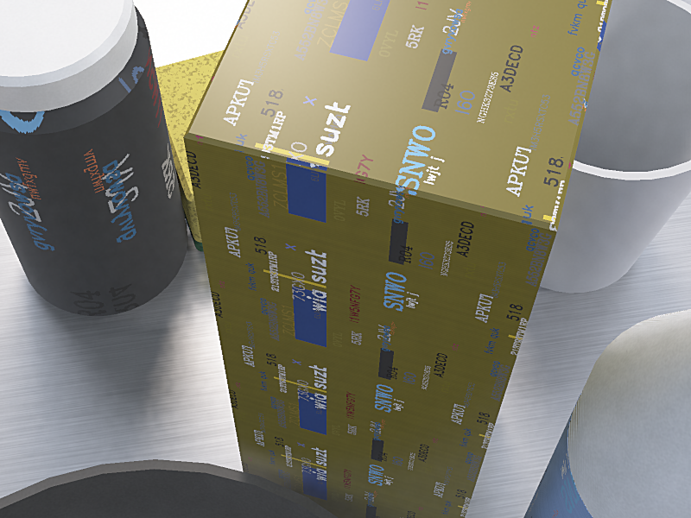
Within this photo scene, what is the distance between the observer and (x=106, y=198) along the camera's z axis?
1.180 feet

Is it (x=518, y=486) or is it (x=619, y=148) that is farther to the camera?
(x=619, y=148)

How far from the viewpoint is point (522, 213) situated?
19.4cm

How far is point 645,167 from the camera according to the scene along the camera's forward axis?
1.417ft

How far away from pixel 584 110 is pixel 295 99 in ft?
0.171

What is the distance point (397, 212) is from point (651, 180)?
16.9 centimetres

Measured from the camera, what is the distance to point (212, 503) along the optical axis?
1.123 ft

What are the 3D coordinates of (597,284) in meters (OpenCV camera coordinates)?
(0.094, 0.010, 0.427)

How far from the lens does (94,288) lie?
40.1 centimetres

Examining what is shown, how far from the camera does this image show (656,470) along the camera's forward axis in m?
0.243

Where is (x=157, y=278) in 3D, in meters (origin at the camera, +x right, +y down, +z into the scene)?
(-0.068, 0.007, 0.415)

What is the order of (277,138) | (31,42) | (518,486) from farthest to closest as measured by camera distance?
(518,486) > (31,42) > (277,138)

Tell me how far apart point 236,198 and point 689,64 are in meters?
0.233

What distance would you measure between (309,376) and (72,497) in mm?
105

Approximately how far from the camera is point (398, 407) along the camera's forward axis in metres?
0.272

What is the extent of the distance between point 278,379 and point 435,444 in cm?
4.3

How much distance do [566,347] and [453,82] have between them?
0.230 metres

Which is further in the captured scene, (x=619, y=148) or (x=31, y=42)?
(x=619, y=148)

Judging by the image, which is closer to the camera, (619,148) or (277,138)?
(277,138)

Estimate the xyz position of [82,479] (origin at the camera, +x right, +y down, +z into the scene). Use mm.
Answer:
(-77, 64, 333)

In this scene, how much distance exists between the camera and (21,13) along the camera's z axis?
321 millimetres

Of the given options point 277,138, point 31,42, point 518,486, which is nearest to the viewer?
point 277,138

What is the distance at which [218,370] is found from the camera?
0.414 metres
